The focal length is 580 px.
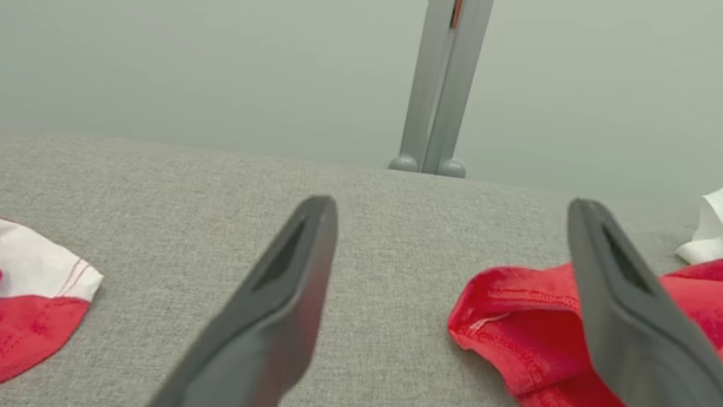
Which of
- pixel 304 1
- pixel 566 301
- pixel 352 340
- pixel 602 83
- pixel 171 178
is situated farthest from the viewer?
pixel 602 83

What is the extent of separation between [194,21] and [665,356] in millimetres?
696

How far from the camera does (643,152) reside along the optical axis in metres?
0.805

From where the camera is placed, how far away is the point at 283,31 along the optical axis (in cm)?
69.4

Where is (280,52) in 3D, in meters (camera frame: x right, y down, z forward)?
(-0.096, -0.184, 0.705)

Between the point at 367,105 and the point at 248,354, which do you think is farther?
the point at 367,105

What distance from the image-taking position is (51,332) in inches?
10.18

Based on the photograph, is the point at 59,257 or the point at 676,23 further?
the point at 676,23

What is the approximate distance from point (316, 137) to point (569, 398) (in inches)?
22.31

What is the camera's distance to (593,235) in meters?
0.090

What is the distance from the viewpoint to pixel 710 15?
2.312 feet

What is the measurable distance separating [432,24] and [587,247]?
65.1 cm

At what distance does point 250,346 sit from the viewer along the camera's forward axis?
7.4cm

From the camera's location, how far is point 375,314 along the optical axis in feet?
0.972

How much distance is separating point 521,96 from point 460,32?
12.4 cm

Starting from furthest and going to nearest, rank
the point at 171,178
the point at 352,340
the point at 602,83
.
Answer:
the point at 602,83 > the point at 171,178 > the point at 352,340

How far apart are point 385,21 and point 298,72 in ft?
0.405

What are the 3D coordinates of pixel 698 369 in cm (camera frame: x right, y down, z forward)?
(4.0, 2.0, 6.5)

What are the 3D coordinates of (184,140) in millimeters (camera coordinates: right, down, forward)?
(-222, -81, 758)

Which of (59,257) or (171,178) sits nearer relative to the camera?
(59,257)

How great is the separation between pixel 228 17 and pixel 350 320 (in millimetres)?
501

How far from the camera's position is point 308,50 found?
706 millimetres

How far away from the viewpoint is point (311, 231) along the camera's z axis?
0.313 ft
